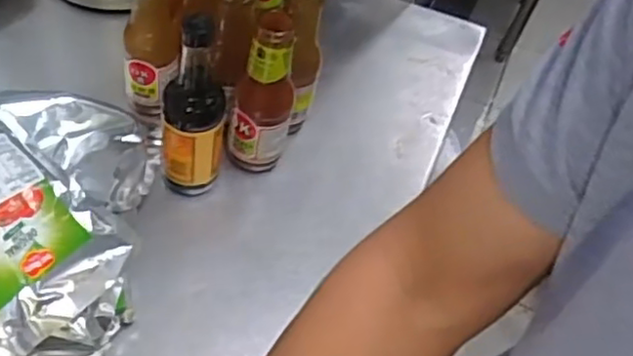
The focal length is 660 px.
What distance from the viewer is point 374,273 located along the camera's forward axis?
0.42m

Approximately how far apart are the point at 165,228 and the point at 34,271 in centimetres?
18.1

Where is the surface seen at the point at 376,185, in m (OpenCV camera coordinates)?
(0.057, 0.006, 0.733)

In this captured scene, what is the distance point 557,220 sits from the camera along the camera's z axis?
0.34 m

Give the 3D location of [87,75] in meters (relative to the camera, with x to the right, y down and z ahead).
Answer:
(-0.291, -0.129, 0.792)

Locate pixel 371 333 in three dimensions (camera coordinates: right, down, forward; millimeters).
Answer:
(28, 91, 422)

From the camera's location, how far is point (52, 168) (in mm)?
538

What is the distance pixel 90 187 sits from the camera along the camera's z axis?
0.55 meters

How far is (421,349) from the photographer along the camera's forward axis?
0.43m

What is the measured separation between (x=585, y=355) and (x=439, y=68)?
22.84 inches

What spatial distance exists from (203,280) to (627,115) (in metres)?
0.42

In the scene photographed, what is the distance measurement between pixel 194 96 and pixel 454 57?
1.385 ft

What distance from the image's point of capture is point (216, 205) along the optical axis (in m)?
0.67

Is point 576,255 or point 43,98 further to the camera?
point 43,98

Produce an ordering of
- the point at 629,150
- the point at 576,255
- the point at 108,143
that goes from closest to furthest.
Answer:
1. the point at 629,150
2. the point at 576,255
3. the point at 108,143

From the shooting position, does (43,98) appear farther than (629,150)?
Yes

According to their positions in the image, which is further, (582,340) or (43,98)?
(43,98)

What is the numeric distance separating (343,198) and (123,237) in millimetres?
267

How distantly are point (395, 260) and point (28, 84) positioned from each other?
56.5 centimetres

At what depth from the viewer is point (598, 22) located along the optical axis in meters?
0.31

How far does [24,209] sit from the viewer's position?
50.5 cm

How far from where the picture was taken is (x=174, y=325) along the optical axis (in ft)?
1.95

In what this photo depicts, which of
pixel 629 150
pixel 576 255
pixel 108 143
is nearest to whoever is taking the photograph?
pixel 629 150
